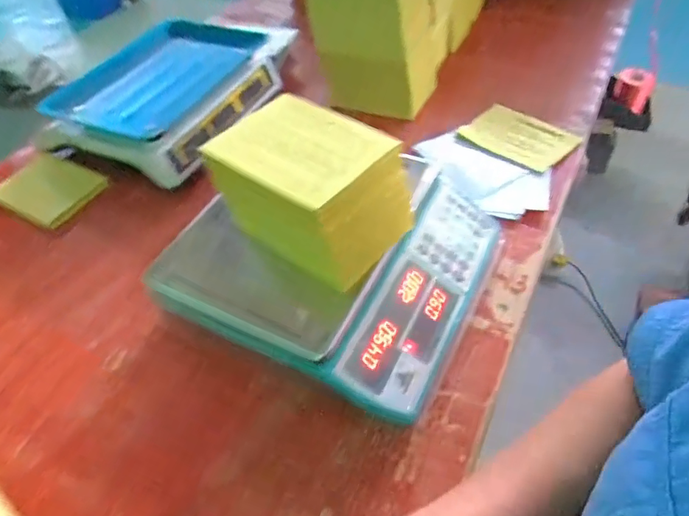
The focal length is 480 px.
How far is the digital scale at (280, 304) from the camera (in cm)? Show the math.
Edge pixels: (162, 250), (435, 390)
Actual size ≈ 35.3 cm
Size in the image = √((435 − 162)² + (390 − 250)²) = 307 px
Depth = focal length × actual size / size in the image = 480 × 35.3 / 307 = 55.2 cm
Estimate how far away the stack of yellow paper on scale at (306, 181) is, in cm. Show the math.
Edge pixels: (221, 132), (400, 239)
Actual size ≈ 21.7 cm
Size in the image = √((400 − 221)² + (239 − 132)²) = 209 px
Depth = focal length × actual size / size in the image = 480 × 21.7 / 209 = 49.8 cm
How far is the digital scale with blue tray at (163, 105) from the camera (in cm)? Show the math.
Edge pixels: (34, 141), (294, 32)
Actual size ≈ 47.8 cm
Size in the image = √((294 − 34)² + (141 − 32)²) = 282 px
Depth = focal length × actual size / size in the image = 480 × 47.8 / 282 = 81.4 cm
